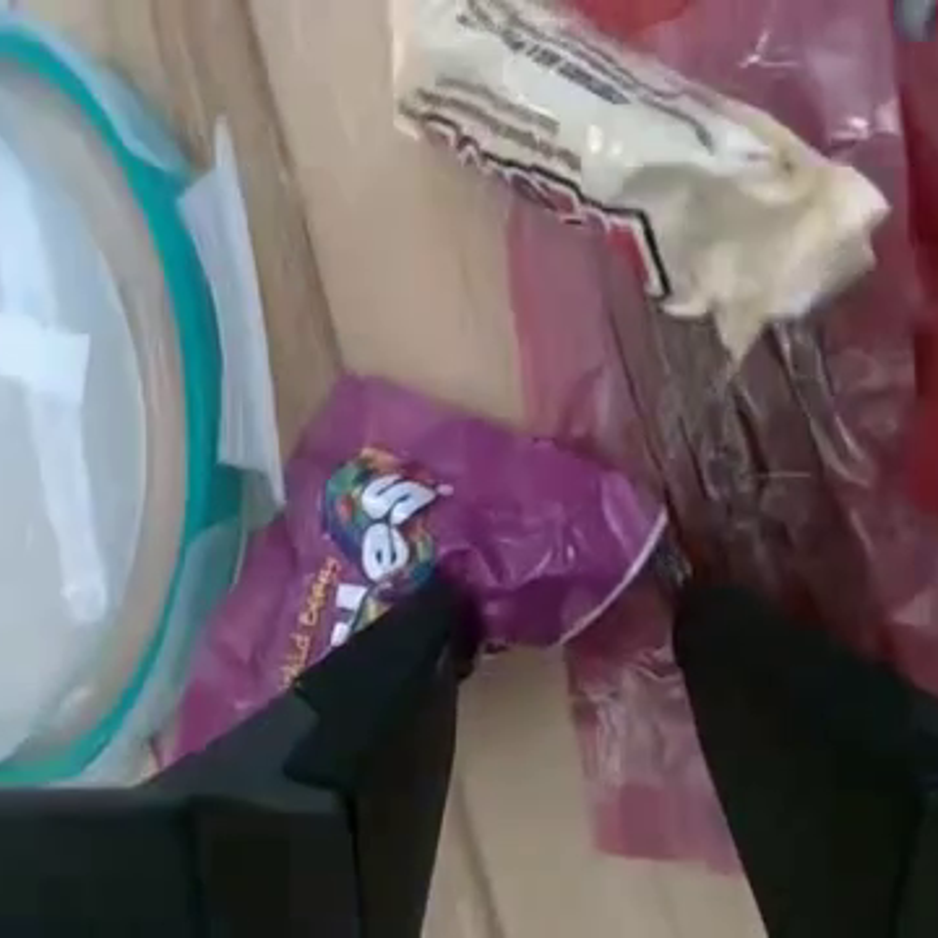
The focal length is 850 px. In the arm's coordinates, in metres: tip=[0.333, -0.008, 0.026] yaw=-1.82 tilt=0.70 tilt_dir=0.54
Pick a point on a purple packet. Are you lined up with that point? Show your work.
Purple packet: pixel (449, 538)
Where the gripper would land, going straight down: (611, 617)
Gap right in the image ≈ -0.021 m
Gap up in the image ≈ 0.011 m
Image right, in the arm's axes = (cos(yaw), sin(yaw)) = (cos(-1.82), sin(-1.82)) = (-0.247, -0.969)
Image up, in the arm's axes = (-sin(yaw), cos(yaw)) = (0.969, -0.247)
Move = gap right · image right + gap up · image up = -0.021 · (-0.247, -0.969) + 0.011 · (0.969, -0.247) = (0.016, 0.018) m
Target = tip + move = (0.333, -0.008) + (0.016, 0.018) = (0.349, 0.010) m
Distance to move = √(0.016² + 0.018²) = 0.024 m
Lined up (within 0.02 m)? 0.024 ≥ 0.02, so no
